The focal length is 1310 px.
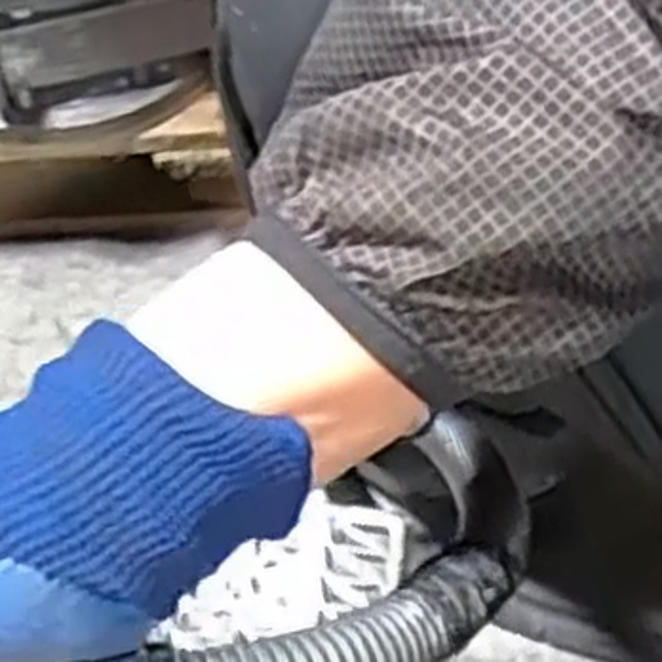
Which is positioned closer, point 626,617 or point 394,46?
point 394,46

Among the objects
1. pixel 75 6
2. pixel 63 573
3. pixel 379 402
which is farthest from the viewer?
pixel 75 6

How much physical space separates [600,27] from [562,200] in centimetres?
4.1

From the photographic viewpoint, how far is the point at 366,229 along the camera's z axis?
0.276 meters

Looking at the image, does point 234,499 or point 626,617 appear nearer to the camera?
point 234,499

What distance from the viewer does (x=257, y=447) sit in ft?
0.915

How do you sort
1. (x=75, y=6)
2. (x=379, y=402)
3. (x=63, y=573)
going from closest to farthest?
(x=63, y=573), (x=379, y=402), (x=75, y=6)

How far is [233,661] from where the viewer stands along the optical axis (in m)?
0.290

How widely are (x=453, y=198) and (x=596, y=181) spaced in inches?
1.15

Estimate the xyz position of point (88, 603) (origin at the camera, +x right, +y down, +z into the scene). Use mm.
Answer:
(-51, 57, 273)

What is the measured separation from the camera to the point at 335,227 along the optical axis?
0.281 m

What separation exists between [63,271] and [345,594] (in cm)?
42.0

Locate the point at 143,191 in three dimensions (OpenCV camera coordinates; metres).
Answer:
(-0.121, -0.090, 0.834)

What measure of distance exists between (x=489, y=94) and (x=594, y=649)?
19.97 inches

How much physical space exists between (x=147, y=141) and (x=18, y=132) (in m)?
0.076

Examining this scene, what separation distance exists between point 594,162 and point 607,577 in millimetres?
489

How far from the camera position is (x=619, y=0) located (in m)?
0.281

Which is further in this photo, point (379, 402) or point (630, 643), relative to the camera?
point (630, 643)

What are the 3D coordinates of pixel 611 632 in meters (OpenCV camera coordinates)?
(0.150, 0.161, 0.718)

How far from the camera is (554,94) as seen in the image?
0.270m

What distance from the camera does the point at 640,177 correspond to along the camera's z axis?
0.273 meters

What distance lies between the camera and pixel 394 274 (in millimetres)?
275

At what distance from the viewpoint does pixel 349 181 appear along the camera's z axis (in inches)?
11.52
